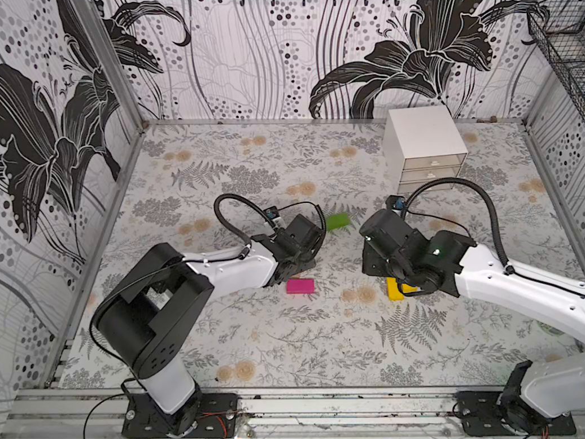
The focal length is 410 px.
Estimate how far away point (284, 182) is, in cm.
110.5
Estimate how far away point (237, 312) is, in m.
0.880
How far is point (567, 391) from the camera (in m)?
0.556
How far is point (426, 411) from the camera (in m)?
0.764
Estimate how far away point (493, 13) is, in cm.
101.7
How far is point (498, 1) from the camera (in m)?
0.994
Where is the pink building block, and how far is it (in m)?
(298, 286), 0.909 m
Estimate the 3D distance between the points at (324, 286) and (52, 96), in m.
0.711
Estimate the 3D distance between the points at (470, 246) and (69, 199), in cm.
85.6
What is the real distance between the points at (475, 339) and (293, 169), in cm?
59.0
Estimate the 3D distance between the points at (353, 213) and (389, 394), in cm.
40.0
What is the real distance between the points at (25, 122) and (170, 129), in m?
0.455
